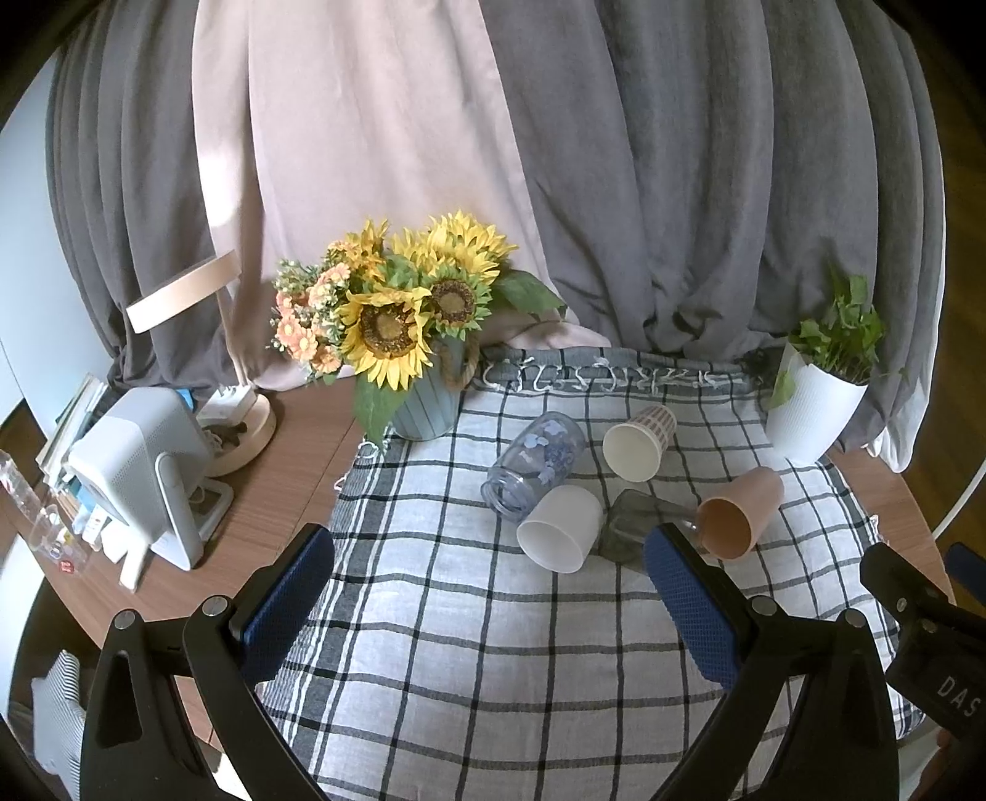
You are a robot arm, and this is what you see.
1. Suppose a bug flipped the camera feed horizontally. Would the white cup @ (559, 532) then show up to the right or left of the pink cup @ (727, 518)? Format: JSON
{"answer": "right"}
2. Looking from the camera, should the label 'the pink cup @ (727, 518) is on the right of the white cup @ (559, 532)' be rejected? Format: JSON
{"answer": "no"}
